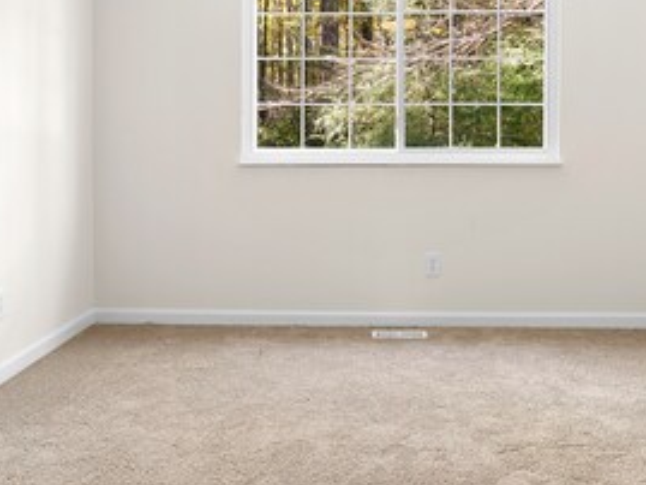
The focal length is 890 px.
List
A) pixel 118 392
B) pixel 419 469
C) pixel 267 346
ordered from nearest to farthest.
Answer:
pixel 419 469, pixel 118 392, pixel 267 346

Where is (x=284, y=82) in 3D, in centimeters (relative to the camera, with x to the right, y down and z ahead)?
(-23, -95, 527)

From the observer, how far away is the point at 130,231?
5.29 metres

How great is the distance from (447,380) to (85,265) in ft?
7.46

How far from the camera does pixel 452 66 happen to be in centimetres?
519

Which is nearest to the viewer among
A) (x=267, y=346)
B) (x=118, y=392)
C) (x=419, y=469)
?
(x=419, y=469)

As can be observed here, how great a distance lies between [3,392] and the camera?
399cm

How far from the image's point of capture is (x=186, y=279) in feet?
17.4

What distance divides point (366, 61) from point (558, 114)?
1.17 m

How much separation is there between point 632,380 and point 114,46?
11.0 ft

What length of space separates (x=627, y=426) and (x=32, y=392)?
2451 mm

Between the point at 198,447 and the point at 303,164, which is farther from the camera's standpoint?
the point at 303,164

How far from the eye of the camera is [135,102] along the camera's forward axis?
521cm

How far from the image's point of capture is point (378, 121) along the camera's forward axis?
526cm

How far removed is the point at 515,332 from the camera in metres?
5.04

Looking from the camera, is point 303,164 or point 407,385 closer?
point 407,385

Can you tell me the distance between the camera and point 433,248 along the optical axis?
5.16 m

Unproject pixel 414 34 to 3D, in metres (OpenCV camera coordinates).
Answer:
(0.54, -1.23, 5.19)

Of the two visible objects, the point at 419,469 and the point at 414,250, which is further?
the point at 414,250

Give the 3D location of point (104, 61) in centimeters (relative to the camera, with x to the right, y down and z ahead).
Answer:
(-127, -106, 520)

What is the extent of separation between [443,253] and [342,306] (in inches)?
25.8

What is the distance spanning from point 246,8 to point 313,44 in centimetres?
45

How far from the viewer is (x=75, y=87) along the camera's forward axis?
4960mm
